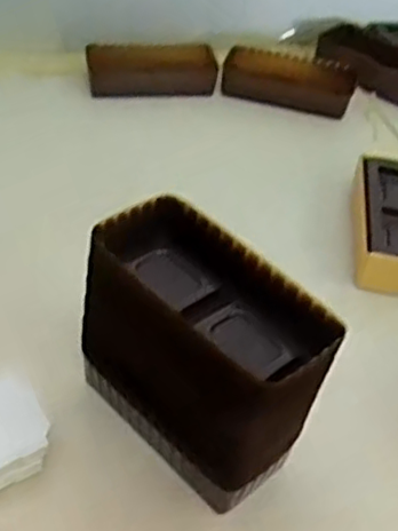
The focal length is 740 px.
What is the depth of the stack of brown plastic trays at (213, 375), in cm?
35.8
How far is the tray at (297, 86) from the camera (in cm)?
65.5
